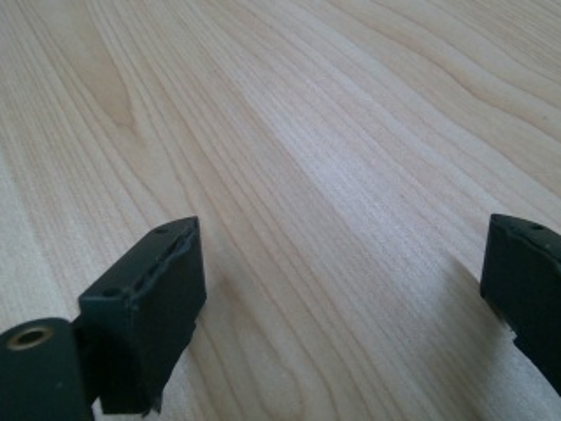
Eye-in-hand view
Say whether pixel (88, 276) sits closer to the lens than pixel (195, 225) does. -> no
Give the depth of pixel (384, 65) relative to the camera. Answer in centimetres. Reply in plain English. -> Close to 14.2 centimeters.
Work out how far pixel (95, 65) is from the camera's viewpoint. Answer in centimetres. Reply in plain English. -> Roughly 15.1 centimeters.
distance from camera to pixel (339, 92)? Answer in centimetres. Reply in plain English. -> 13.7 centimeters or so.
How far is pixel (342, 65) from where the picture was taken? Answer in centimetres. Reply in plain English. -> Roughly 14.3 centimeters from the viewpoint.
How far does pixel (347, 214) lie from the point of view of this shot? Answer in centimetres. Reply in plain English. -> 11.3 centimeters.
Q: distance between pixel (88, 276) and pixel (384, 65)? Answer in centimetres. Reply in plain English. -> I'd say 12.3 centimeters.
